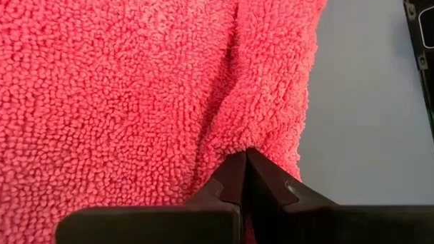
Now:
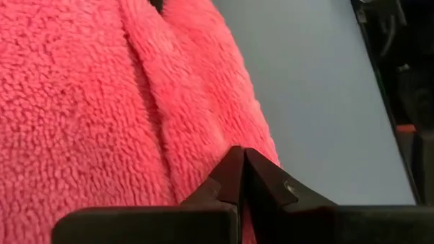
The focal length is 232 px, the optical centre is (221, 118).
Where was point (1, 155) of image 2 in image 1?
[48, 145]
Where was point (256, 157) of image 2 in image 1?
on the gripper
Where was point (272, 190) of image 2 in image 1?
on the gripper
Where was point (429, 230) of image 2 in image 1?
on the gripper
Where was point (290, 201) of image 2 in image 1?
on the gripper
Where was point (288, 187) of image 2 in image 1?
on the gripper
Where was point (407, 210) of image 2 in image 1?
on the gripper
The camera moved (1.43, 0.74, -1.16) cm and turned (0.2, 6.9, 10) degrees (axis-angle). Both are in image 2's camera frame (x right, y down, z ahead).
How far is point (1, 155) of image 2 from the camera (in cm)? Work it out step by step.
Same point in image 1: (48, 145)
Lens distortion: small
With the camera's turn undone = (48, 145) rotated by (-0.2, -6.9, -10) degrees = (9, 184)
Parallax in y = 184 - 155 = 29 px
Pixels from centre = 184 - 118 = 66 px
Depth = (focal length × move down - pixels from centre × move ahead) / parallax = (232 × 0.74 - 66 × (-1.16)) / 29 = (171.68 - (-76.56)) / 29 = 248.24 / 29 = 8.6 cm
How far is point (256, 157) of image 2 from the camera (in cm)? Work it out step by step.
Same point in image 1: it moves with the camera, so can't triangulate
Depth ≈ 9.3 cm
